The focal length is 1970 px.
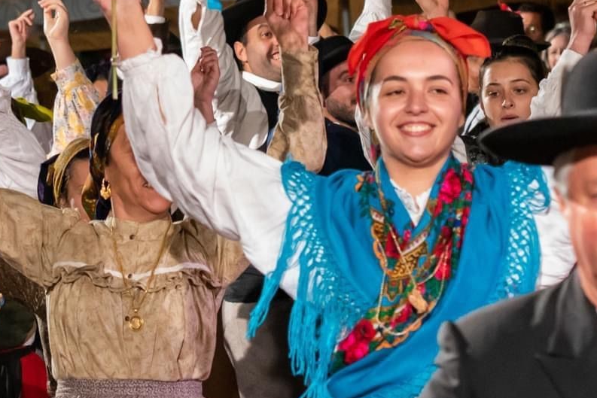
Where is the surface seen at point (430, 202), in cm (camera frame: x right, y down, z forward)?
(25, 1, 377)

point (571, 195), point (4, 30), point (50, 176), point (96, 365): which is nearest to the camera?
point (571, 195)

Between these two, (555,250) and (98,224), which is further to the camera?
(98,224)

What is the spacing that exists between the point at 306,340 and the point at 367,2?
2955 mm

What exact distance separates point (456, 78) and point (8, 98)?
334cm

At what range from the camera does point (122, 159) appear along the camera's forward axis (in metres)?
4.69

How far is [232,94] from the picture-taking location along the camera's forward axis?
21.2ft

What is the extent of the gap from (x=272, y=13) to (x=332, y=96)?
1.79 meters

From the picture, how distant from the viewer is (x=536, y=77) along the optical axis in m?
6.51

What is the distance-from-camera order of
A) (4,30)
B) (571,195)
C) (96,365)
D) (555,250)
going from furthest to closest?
(4,30), (96,365), (555,250), (571,195)

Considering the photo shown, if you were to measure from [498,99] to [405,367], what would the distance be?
292 centimetres

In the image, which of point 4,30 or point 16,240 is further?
point 4,30

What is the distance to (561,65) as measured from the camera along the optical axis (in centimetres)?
478

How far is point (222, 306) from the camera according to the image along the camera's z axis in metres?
5.45

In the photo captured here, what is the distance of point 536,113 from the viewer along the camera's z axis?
5.61 meters

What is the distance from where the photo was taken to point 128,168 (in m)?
4.69

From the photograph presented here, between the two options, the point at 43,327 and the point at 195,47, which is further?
the point at 195,47

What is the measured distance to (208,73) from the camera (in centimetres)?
498

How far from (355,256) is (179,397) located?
105cm

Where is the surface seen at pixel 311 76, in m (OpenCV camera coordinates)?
(0.03, -0.29, 4.76)

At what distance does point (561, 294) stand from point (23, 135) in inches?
164

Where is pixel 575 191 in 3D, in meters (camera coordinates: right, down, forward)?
(0.37, -0.01, 2.67)

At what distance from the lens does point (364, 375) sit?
144 inches
